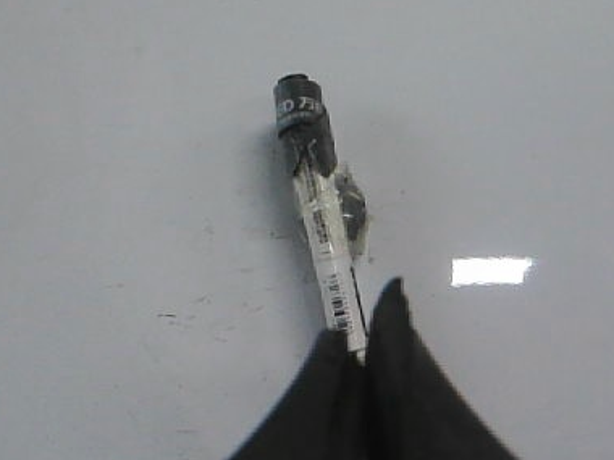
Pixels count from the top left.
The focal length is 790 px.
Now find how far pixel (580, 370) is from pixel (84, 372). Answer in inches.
7.9 in

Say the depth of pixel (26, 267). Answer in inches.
13.3 in

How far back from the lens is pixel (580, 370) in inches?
12.4 in

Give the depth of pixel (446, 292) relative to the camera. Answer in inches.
12.9 in

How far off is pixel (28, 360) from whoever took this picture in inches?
13.2 in

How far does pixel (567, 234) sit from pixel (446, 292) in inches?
2.2 in

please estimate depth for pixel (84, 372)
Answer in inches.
13.1 in

